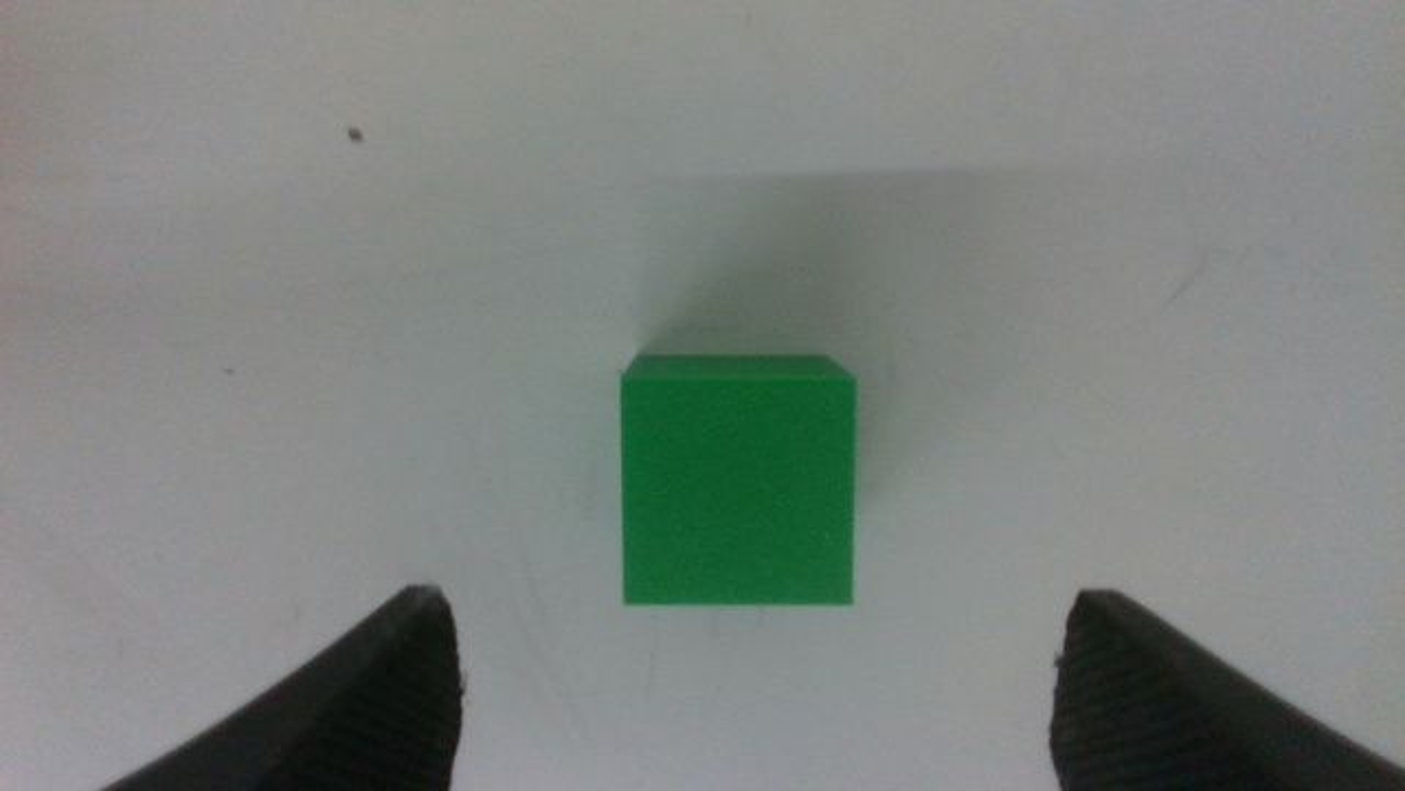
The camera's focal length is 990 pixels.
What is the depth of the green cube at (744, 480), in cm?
20.4
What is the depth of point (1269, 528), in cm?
26.0
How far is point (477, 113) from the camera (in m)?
0.242
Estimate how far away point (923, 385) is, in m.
0.254
